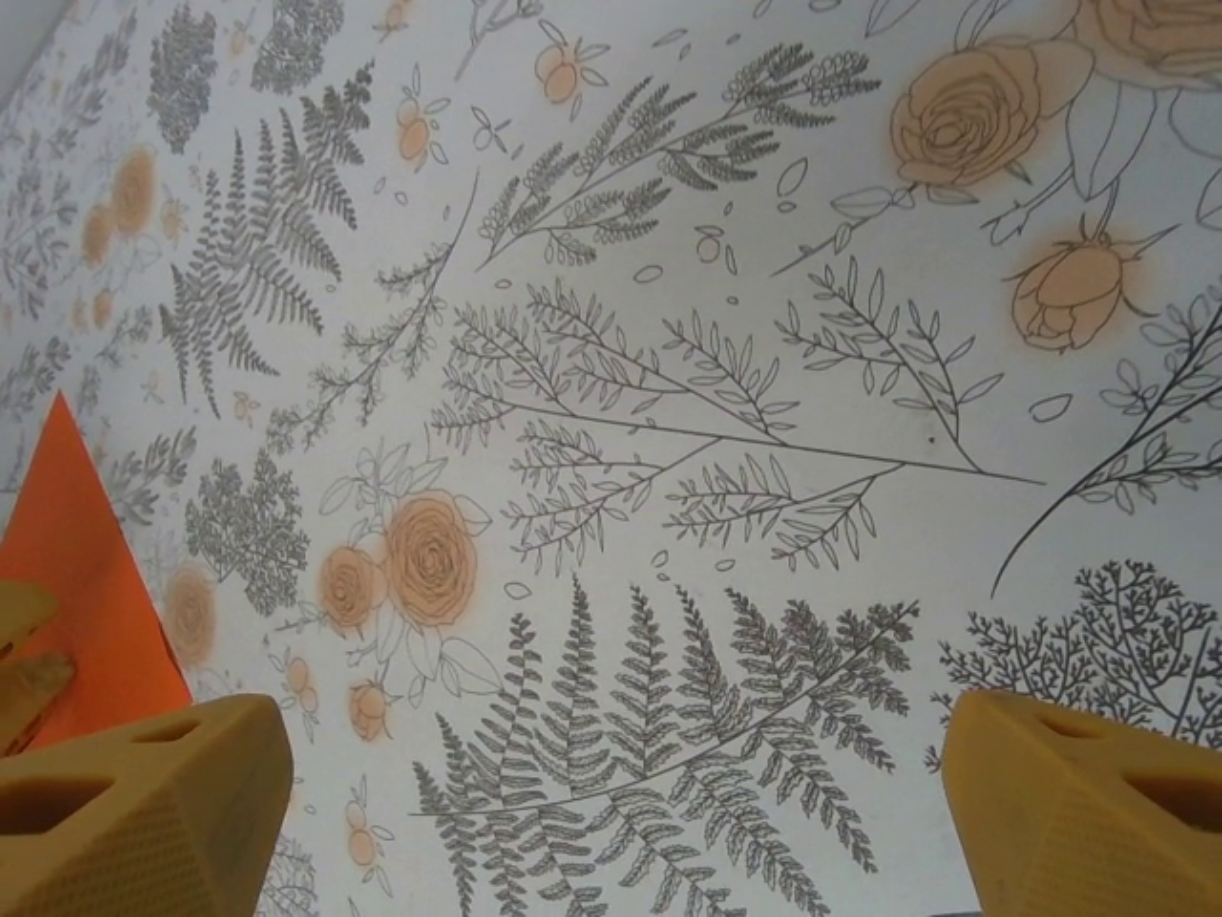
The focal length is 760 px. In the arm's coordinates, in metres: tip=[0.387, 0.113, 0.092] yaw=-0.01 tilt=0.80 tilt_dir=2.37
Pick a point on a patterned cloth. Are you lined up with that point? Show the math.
Patterned cloth: pixel (608, 402)
Where the gripper would land if lowered vertically: (836, 638)
Error right in the picture: about -0.057 m
Error up in the picture: about 0.052 m
Picture right, in the arm's axes = (cos(yaw), sin(yaw)) = (cos(-0.01), sin(-0.01)) = (1.000, -0.010)
Picture up, in the arm's axes = (-sin(yaw), cos(yaw)) = (0.010, 1.000)
Move = error right * picture right + error up * picture up = -0.057 * (1.000, -0.010) + 0.052 * (0.010, 1.000) = (-0.056, 0.053) m
Target = tip + move = (0.387, 0.113) + (-0.056, 0.053) = (0.331, 0.166) m
Distance to move = sqrt((-0.056)^2 + 0.053^2) = 0.077 m
Lined up (within 0.02 m)? 0.077 >= 0.02, so no
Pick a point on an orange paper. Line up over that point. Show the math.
Orange paper: pixel (65, 545)
Where the gripper would land if lowered vertically: (836, 638)
Error right in the picture: about -0.394 m
Error up in the picture: about 0.006 m
Picture right, in the arm's axes = (cos(yaw), sin(yaw)) = (cos(-0.01), sin(-0.01)) = (1.000, -0.010)
Picture up, in the arm's axes = (-sin(yaw), cos(yaw)) = (0.010, 1.000)
Move = error right * picture right + error up * picture up = -0.394 * (1.000, -0.010) + 0.006 * (0.010, 1.000) = (-0.394, 0.010) m
Target = tip + move = (0.387, 0.113) + (-0.394, 0.010) = (-0.007, 0.123) m
Distance to move = sqrt((-0.394)^2 + 0.010^2) = 0.394 m
Lined up already (within 0.02 m)? 0.394 >= 0.02, so no
